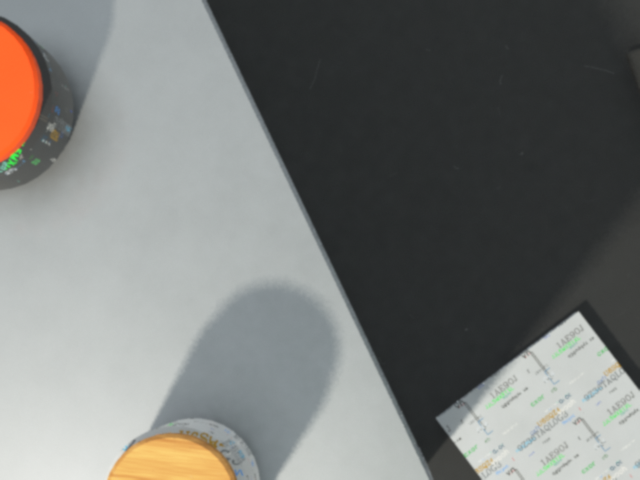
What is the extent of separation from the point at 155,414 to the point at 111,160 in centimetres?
14.2

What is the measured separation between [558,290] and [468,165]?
0.12m

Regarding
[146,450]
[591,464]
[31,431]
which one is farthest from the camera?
[591,464]

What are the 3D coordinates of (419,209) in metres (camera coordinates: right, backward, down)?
(0.080, -1.535, -0.024)

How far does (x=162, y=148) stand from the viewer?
105.8cm

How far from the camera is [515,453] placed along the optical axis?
1.50m

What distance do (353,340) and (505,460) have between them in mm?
483

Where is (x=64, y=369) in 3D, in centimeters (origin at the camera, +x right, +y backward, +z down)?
(-14.1, -105.3, 7.1)

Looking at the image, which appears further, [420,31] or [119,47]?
[420,31]

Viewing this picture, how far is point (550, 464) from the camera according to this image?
149.9 centimetres

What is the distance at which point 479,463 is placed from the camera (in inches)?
59.07

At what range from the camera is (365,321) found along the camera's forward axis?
1531 mm

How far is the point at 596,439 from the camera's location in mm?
1499

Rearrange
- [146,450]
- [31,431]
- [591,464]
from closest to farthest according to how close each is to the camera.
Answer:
[146,450] → [31,431] → [591,464]

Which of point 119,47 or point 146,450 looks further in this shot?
point 119,47

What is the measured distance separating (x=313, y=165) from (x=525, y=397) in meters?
0.25

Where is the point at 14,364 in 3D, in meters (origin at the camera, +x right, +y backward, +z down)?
(-0.168, -1.054, 0.069)

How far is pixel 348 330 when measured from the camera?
104.9 cm

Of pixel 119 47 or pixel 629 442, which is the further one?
pixel 629 442

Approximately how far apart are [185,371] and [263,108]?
524 millimetres

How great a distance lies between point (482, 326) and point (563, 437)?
109mm

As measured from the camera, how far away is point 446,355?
152.8 centimetres

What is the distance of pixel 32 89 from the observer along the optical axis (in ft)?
3.17
